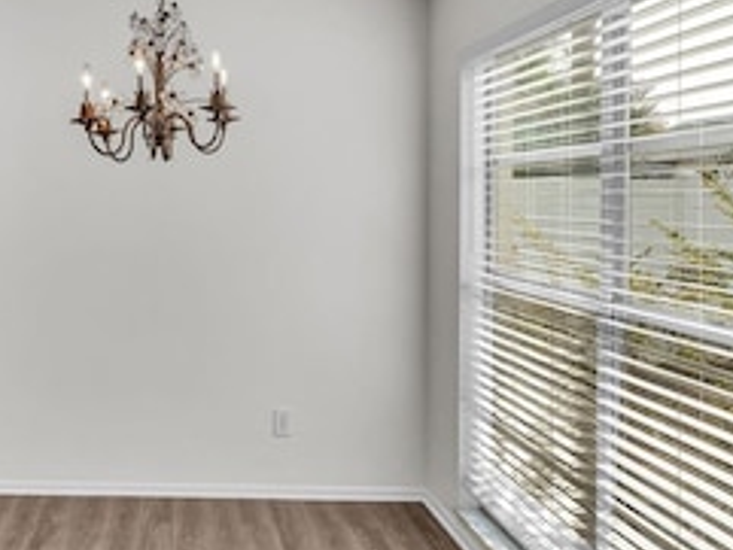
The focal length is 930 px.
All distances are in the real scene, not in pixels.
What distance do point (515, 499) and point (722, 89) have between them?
1.84 m

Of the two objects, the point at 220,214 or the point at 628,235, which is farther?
the point at 220,214

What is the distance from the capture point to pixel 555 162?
3.26m

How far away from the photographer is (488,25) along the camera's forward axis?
12.0ft

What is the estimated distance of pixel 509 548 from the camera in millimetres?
3577

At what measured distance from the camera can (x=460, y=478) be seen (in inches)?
161

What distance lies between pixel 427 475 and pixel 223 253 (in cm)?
139

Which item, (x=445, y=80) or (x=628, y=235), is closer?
(x=628, y=235)

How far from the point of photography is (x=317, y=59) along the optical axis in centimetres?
436

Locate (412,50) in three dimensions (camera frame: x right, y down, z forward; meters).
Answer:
(0.19, -1.05, 4.45)

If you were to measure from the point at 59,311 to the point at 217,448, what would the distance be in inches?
38.8

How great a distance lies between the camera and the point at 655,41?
2529 millimetres

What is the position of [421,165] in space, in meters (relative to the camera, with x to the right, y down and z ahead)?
(0.23, -0.51, 4.48)

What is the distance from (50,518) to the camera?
3898mm

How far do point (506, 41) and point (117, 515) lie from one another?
8.24 ft

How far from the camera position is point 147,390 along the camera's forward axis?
431 centimetres

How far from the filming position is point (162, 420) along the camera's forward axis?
433 centimetres

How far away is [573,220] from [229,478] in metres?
2.11

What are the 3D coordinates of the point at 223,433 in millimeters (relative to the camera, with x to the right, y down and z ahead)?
(-684, 744, 4384)

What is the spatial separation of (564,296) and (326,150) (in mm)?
1583

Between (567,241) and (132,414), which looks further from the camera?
(132,414)
